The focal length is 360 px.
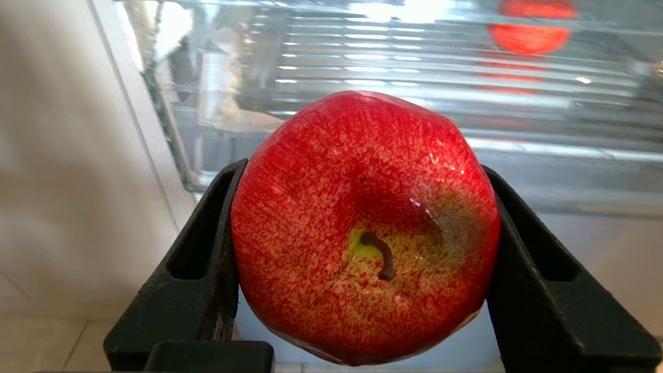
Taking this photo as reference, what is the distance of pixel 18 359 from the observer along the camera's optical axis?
2.940 feet

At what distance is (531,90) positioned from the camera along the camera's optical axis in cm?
42.2

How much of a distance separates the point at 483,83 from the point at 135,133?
1.520 feet

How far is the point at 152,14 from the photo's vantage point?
1.264ft

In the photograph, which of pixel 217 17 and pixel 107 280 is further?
pixel 107 280

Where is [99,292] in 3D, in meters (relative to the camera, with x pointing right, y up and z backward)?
(-0.547, -0.251, -0.834)

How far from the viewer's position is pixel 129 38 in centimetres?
40.4

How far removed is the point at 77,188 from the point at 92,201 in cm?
3.3

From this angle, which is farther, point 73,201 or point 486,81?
point 73,201

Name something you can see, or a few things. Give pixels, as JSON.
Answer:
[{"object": "red apple", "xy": [365, 227]}]

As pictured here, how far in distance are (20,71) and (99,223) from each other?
0.981 feet

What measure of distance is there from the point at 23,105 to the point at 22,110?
1.1 cm

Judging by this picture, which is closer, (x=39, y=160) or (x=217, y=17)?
(x=217, y=17)

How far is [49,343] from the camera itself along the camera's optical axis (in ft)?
3.02

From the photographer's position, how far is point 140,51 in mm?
414

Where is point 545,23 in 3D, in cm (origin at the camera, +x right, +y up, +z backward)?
(22.7, 17.2, -37.7)

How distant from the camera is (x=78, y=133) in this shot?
0.50 metres

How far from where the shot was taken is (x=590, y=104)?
0.43 m
